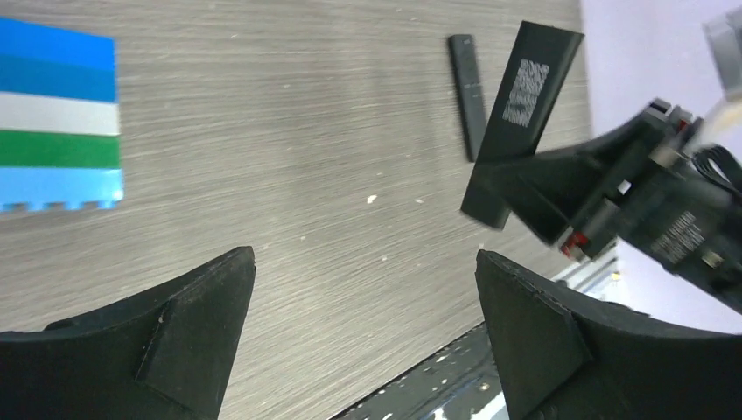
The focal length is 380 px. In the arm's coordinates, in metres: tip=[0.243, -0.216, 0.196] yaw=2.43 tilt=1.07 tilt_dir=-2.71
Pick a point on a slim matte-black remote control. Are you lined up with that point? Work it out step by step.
Slim matte-black remote control: pixel (462, 52)
Going straight down, the gripper lands at: (224, 244)
Error right in the image ~ 0.258 m
Error up in the image ~ 0.220 m
Image right, in the arm's axes = (cos(yaw), sin(yaw)) = (cos(2.43), sin(2.43)) = (-0.757, 0.653)
Image up, in the arm's axes = (-sin(yaw), cos(yaw)) = (-0.653, -0.757)
Move = error right * image right + error up * image up = 0.258 * (-0.757, 0.653) + 0.220 * (-0.653, -0.757) = (-0.339, 0.002) m
New position = tip + move = (0.243, -0.216) + (-0.339, 0.002) = (-0.096, -0.214) m
Length of the move = sqrt((-0.339)**2 + 0.002**2) = 0.339 m
Lined up (within 0.02 m)? 0.339 >= 0.02, so no
